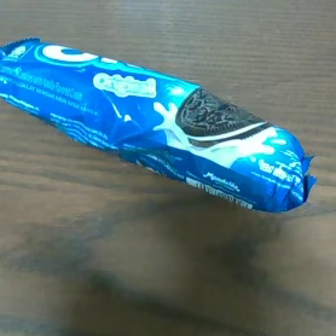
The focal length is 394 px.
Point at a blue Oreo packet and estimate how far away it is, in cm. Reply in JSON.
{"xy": [138, 125], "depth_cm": 19.4}
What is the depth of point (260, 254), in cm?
20.5
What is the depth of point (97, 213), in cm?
21.4
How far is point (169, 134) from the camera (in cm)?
19.0
